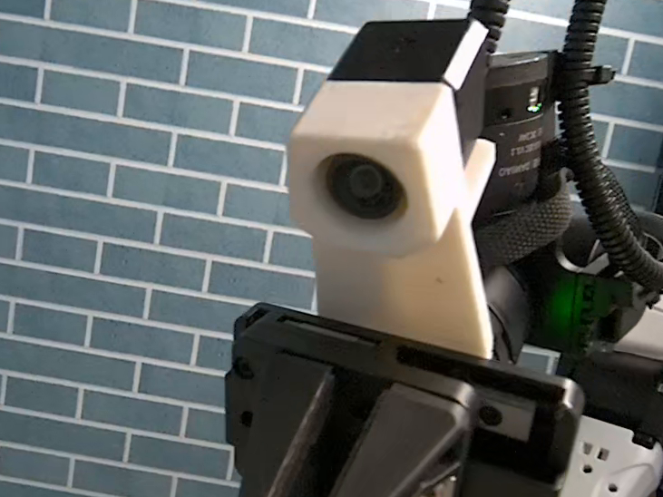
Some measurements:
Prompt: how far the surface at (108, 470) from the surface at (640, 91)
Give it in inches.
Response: approximately 28.0 inches

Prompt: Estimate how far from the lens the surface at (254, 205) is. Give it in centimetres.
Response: approximately 68.8 centimetres

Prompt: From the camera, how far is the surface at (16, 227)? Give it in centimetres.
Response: approximately 63.5 centimetres

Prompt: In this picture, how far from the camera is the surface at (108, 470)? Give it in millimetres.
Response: approximately 671 millimetres

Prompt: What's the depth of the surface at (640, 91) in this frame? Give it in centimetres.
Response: approximately 77.5 centimetres

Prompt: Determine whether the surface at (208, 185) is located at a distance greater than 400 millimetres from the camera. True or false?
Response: true

